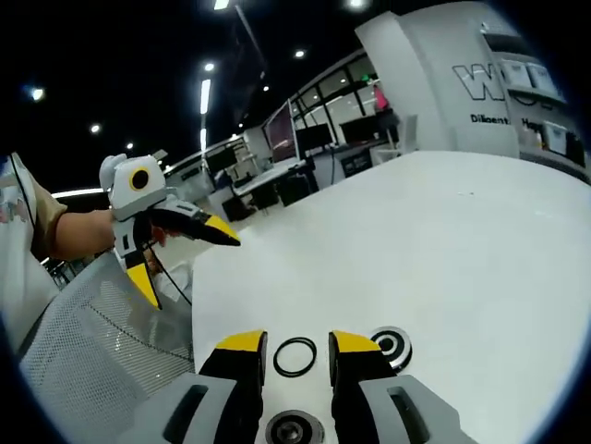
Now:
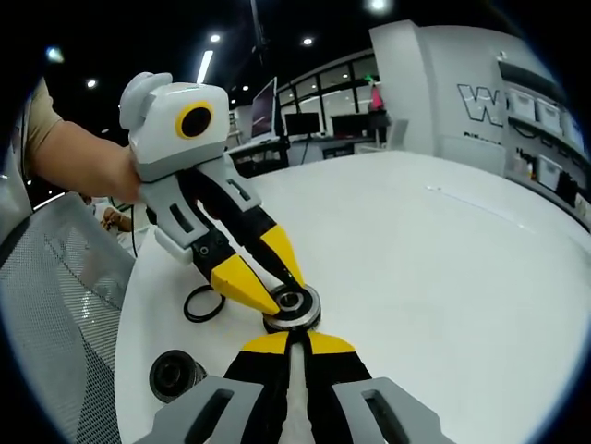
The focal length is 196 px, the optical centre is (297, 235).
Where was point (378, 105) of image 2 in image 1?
[383, 105]
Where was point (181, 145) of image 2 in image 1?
moved
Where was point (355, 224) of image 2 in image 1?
[411, 249]
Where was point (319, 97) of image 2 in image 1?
[323, 106]
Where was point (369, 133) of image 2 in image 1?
[381, 135]
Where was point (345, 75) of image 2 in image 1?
[343, 79]
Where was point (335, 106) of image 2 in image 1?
[341, 113]
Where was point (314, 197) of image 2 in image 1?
[361, 224]
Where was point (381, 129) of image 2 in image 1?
[392, 129]
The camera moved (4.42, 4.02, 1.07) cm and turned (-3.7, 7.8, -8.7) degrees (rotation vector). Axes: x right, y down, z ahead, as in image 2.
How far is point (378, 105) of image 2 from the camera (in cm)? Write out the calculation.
Same point in image 1: (383, 105)
Lens distortion: too large to triangulate
Depth by eye ≈ 191.3 cm
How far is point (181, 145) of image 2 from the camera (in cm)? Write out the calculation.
Same point in image 1: it moved, so can't triangulate
Depth by eye ≈ 9.2 cm
